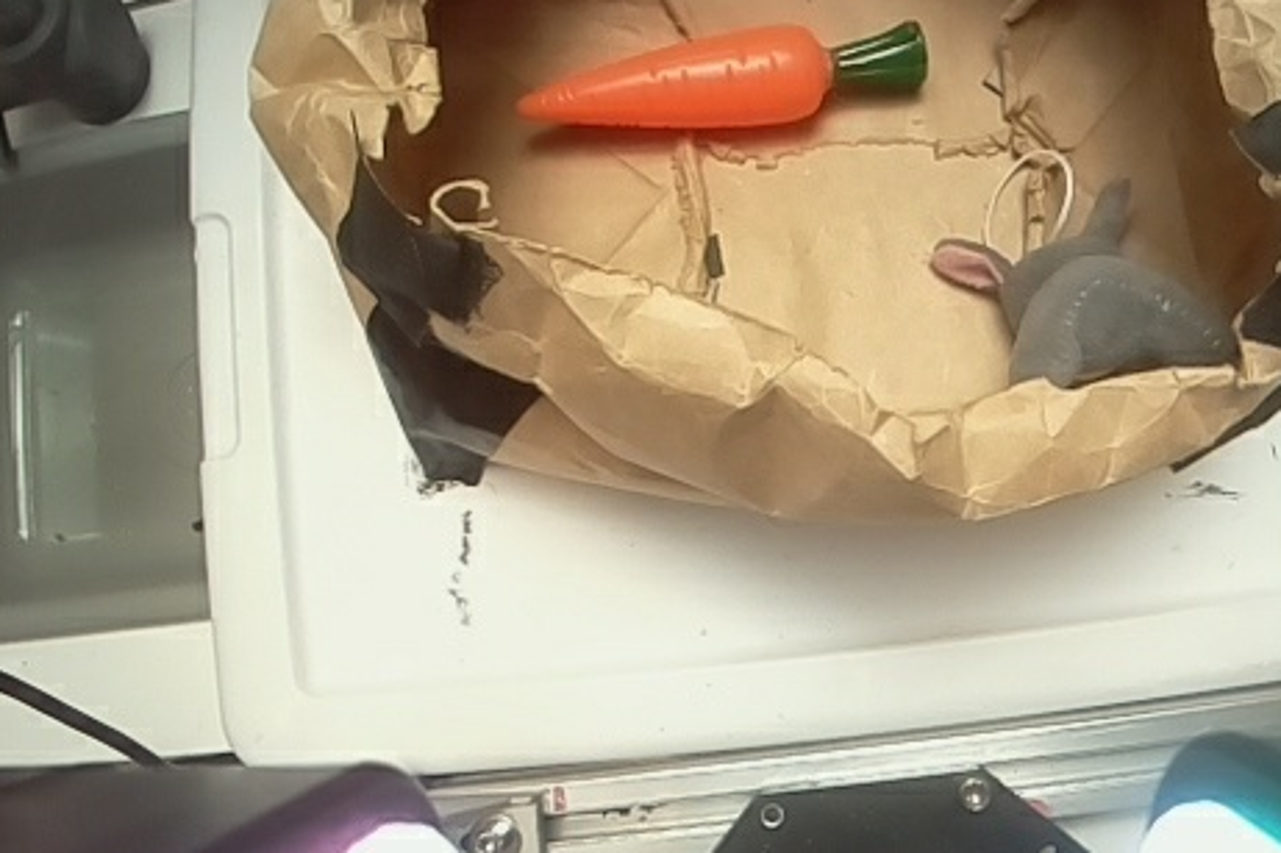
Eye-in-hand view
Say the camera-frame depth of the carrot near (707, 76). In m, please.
That's 0.284 m.
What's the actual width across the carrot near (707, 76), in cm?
Around 3.0 cm across.
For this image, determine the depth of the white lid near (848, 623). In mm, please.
The camera is 296 mm from the white lid near (848, 623).
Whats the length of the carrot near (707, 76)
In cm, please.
It comes to about 12.8 cm.
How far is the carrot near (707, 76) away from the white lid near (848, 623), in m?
Around 0.179 m, point to point.
